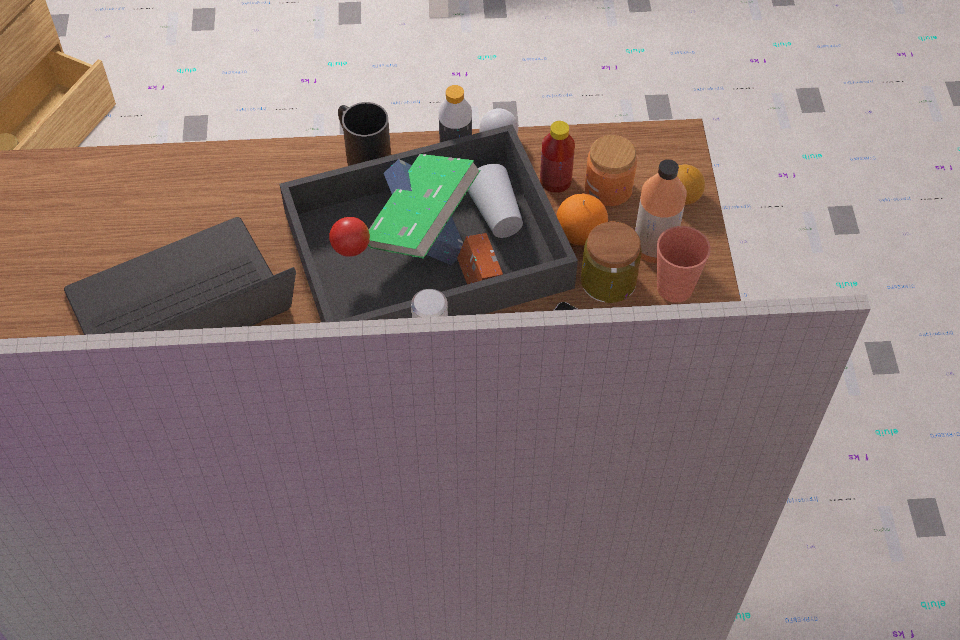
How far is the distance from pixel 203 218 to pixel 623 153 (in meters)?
0.700

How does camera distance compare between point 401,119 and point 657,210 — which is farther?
point 401,119

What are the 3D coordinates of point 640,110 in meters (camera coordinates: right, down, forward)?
(0.403, -0.526, 3.319)

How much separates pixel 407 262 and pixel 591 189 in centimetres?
33.0

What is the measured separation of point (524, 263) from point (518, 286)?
0.093 metres

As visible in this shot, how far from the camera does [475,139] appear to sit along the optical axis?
86.18 inches

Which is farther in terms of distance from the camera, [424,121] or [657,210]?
[424,121]

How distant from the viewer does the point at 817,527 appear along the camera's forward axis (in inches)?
105.49

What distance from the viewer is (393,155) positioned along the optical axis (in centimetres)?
216.8

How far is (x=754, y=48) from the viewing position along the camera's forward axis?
11.295ft

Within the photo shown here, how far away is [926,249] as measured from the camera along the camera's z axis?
307.6 cm

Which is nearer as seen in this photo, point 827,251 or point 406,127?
point 827,251

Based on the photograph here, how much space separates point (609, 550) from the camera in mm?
2032

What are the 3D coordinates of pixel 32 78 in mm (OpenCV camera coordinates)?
(-1102, -594, 3252)

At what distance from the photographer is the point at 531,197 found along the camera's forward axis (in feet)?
7.117

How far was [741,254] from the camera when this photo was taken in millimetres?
3067

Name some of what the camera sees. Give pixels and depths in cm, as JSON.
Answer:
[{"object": "jar", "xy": [611, 170], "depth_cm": 212.9}, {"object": "bottle", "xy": [557, 158], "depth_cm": 215.0}]

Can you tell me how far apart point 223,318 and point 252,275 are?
0.559ft
